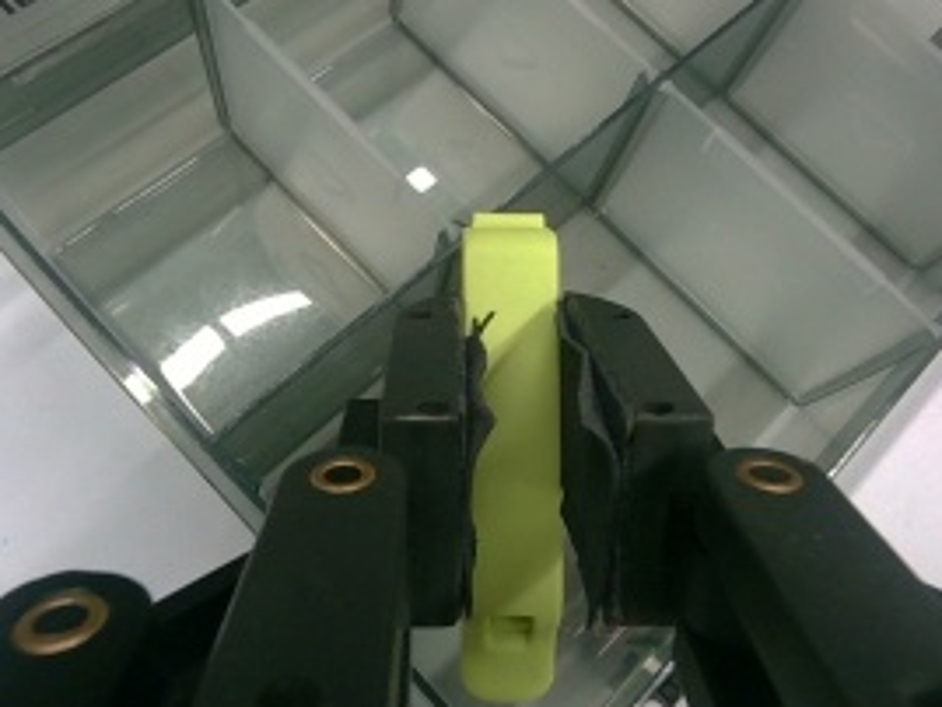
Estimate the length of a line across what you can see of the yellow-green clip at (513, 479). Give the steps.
True span ≈ 6.3 cm
Endpoints: (513, 215), (513, 701)
Span in pixels = 701 - 215 = 486 px
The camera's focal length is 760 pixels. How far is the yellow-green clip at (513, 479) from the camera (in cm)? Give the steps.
Distance from the camera = focal length · true span / span in pixels = 760 · 6.3 / 486 = 9.9 cm
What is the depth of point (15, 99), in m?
0.110
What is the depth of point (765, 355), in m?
0.159
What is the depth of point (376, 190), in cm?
12.7
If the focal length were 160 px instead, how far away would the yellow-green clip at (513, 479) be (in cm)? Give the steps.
Distance from the camera = focal length · true span / span in pixels = 160 · 6.3 / 486 = 2.1 cm
